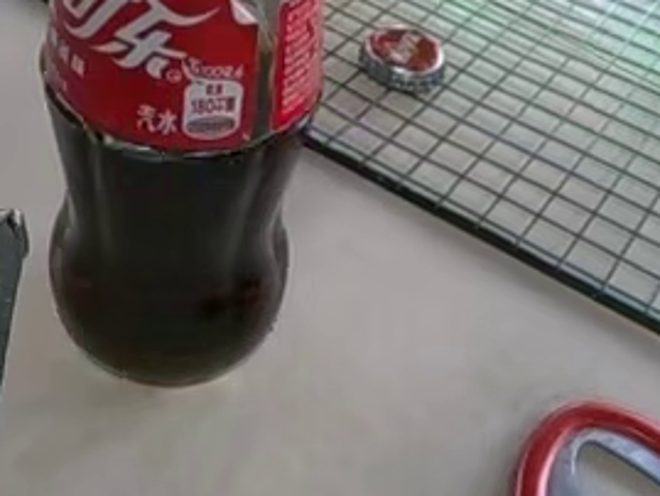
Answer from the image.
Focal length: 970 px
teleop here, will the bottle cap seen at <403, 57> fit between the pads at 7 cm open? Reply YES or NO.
YES
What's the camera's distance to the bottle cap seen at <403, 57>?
31.7 cm
